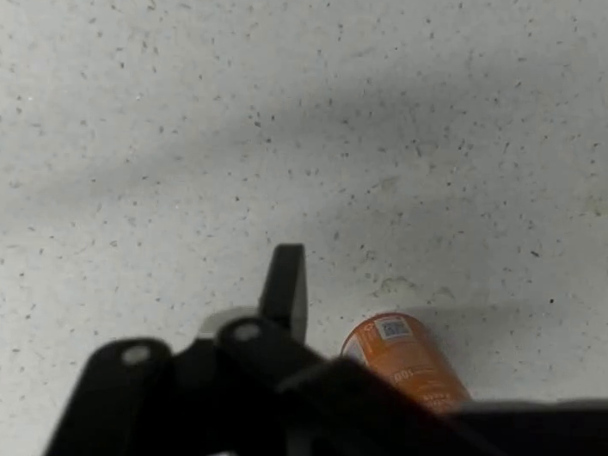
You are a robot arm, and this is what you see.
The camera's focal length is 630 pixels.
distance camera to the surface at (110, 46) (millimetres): 286
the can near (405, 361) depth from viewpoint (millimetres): 308
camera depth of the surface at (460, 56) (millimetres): 312
